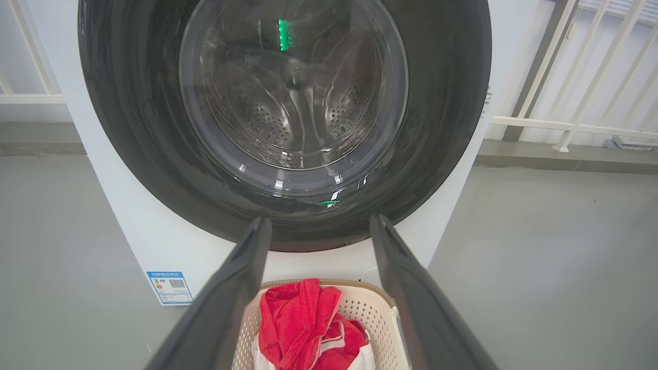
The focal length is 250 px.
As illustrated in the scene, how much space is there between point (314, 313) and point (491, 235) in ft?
2.477

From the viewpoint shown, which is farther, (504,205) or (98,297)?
(504,205)

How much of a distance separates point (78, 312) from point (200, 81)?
558 mm

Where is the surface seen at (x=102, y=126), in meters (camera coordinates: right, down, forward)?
(-0.300, -0.093, 0.314)

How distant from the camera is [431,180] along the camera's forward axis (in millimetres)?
401

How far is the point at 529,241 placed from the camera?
88.2 centimetres

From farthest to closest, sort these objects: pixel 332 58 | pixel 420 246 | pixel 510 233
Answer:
pixel 510 233, pixel 420 246, pixel 332 58

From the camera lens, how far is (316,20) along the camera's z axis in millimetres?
313

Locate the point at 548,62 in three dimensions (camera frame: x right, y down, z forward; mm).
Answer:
(1068, -656, 1156)

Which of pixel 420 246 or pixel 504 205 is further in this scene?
pixel 504 205

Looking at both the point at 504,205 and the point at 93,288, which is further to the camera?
the point at 504,205

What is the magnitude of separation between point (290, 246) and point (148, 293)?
38.3 centimetres

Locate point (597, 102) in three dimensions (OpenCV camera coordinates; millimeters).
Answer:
(1476, -523, 1285)

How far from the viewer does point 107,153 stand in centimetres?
33.6

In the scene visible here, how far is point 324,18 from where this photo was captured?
1.028 feet

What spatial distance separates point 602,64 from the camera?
1175 mm

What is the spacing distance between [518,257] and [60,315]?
123.3 centimetres

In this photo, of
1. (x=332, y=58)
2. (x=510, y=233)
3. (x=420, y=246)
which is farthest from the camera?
(x=510, y=233)

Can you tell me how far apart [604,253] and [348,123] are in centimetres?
116.8

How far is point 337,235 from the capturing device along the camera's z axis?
445mm

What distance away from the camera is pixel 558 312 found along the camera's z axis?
25.96 inches

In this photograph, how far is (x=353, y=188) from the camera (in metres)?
0.438

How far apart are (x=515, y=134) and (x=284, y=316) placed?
1633mm
